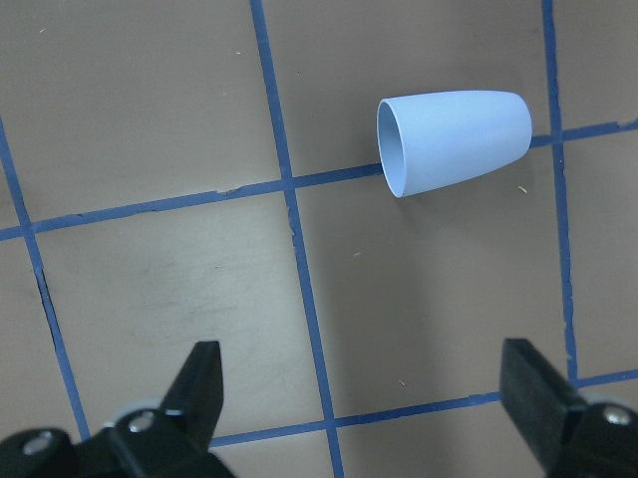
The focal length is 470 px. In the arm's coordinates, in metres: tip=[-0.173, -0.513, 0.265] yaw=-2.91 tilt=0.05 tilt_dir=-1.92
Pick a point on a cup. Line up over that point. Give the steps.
Cup: at (446, 138)
Going straight down, the gripper lands at: (338, 232)
Gap right in the picture ≈ 0.076 m
Gap up in the picture ≈ 0.079 m
Picture right, in the arm's axes = (cos(yaw), sin(yaw)) = (cos(-2.91), sin(-2.91)) = (-0.973, -0.230)
Picture up, in the arm's axes = (-sin(yaw), cos(yaw)) = (0.230, -0.973)
Move = gap right * picture right + gap up * picture up = 0.076 * (-0.973, -0.230) + 0.079 * (0.230, -0.973) = (-0.056, -0.094) m
Goal = tip + move = (-0.173, -0.513) + (-0.056, -0.094) = (-0.229, -0.607) m
Distance to move = sqrt((-0.056)^2 + (-0.094)^2) = 0.109 m
Lined up to begin with (within 0.02 m)? 0.109 >= 0.02, so no
